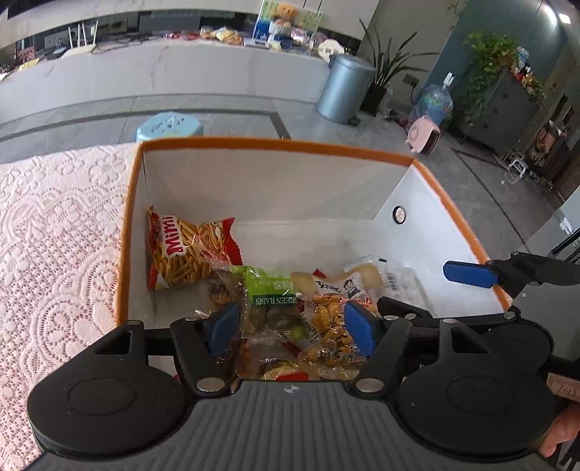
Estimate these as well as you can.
What distance is the grey bin seen at (343, 89) from the camera at? Tell me briefly.
Answer: Depth: 132.9 cm.
What distance is pixel (461, 191) from the camera at? Tell me briefly.
Answer: Depth: 147.8 cm.
What distance is the light blue stool seen at (169, 125) from the camera at? Tell me briefly.
Answer: Depth: 81.5 cm.
What distance is the green raisin bag seen at (270, 295) from the camera at? Tell me briefly.
Answer: Depth: 19.8 cm.
What distance is pixel (203, 76) from the camera at? Tell me briefly.
Answer: Depth: 122.0 cm.
What distance is pixel (382, 121) from the camera at? Tell me briefly.
Answer: Depth: 173.4 cm.
How far is pixel (85, 297) away from the light blue stool seen at (169, 125)? Tell me briefly.
Answer: 80.3 cm
Which has the larger depth value, pixel (102, 103) or pixel (430, 158)? Tell me briefly.
Answer: Pixel (430, 158).
